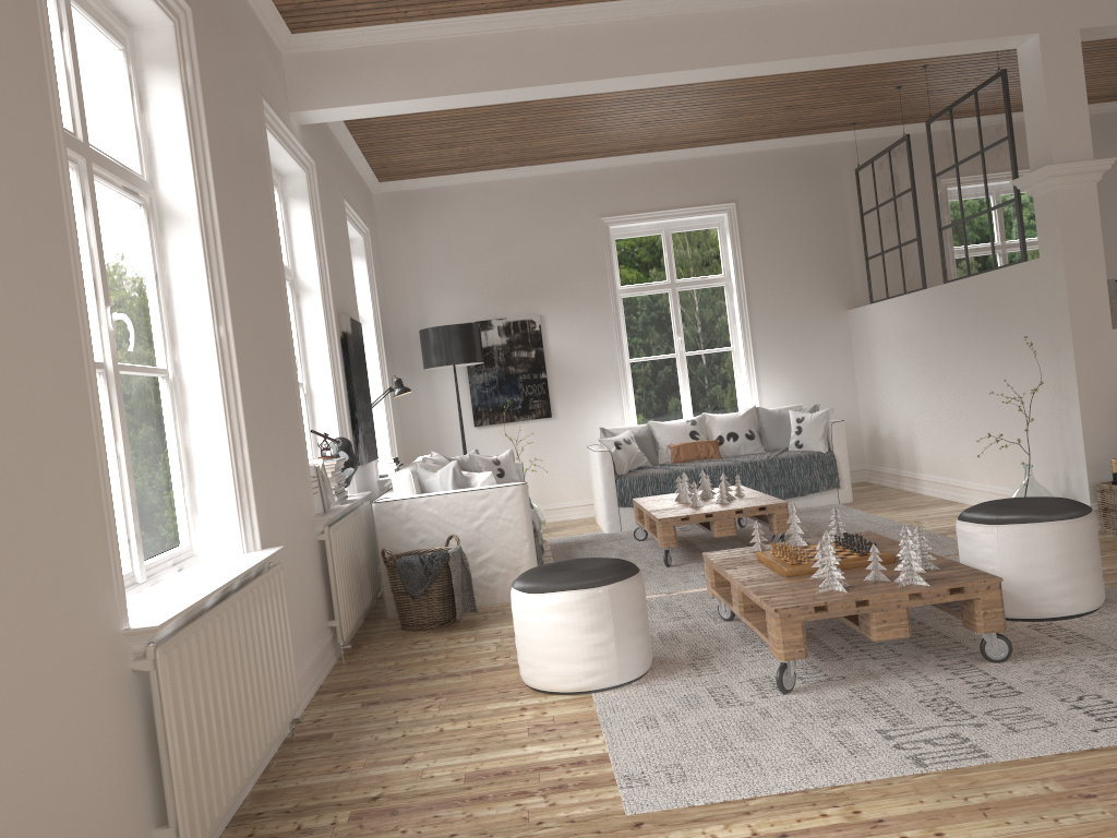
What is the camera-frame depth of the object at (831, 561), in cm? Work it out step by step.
Edge pixels: (824, 532), (846, 592)
Actual span across the view: about 22.1 cm
Span in pixels = sqrt((846 - 824)^2 + (592 - 532)^2) = 64 px
Focal length: about 970 px
Depth = focal length * actual span / span in pixels = 970 * 22.1 / 64 = 335.0 cm
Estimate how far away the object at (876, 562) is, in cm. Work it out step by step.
Edge pixels: (873, 543), (888, 581)
Actual span across the view: about 14.4 cm
Span in pixels = sqrt((888 - 873)^2 + (581 - 543)^2) = 41 px
Depth = focal length * actual span / span in pixels = 970 * 14.4 / 41 = 340.7 cm
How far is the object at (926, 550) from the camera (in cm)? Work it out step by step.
Edge pixels: (915, 528), (938, 569)
Actual span across the view: about 17.0 cm
Span in pixels = sqrt((938 - 915)^2 + (569 - 528)^2) = 47 px
Depth = focal length * actual span / span in pixels = 970 * 17.0 / 47 = 350.9 cm
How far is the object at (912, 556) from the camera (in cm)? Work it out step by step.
Edge pixels: (903, 525), (921, 585)
Actual span across the view: about 21.4 cm
Span in pixels = sqrt((921 - 903)^2 + (585 - 525)^2) = 63 px
Depth = focal length * actual span / span in pixels = 970 * 21.4 / 63 = 329.5 cm
